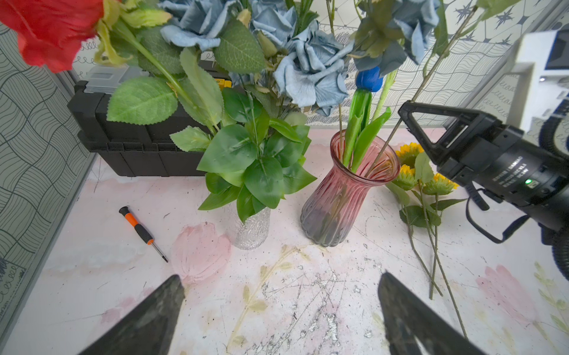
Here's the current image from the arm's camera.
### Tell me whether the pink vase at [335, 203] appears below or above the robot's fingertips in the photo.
above

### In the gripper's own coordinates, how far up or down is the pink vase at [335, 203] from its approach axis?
10.0 centimeters down

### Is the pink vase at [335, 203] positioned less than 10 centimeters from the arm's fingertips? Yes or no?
no

